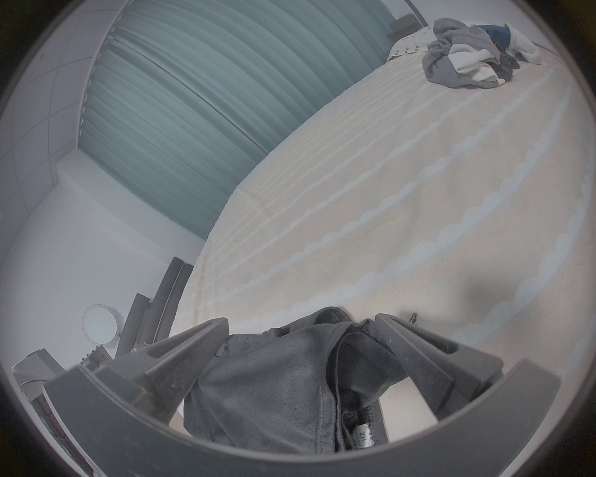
**Question:** Is the point at (187,130) located more distant from the camera compared to the point at (373,218)? Write 1 for yes and 0 for no.
**Answer:** 1

**Question:** how far between the point at (160,172) and the point at (187,130)
**Answer:** 65 cm

**Question:** Compare the point at (396,202) with the point at (160,172): which one is closer to the camera?
**Answer:** The point at (396,202)

**Question:** At what distance from the camera does the point at (364,215) appear?
**Answer:** 19 cm

**Question:** Estimate, in the real 3D scene, the distance from the point at (364,215) to the point at (396,202).
**Answer:** 4 cm

**Question:** What distance is the point at (179,220) from the camera at?
**Answer:** 195 cm

**Question:** depth from camera for the point at (245,139)
**Answer:** 130 cm

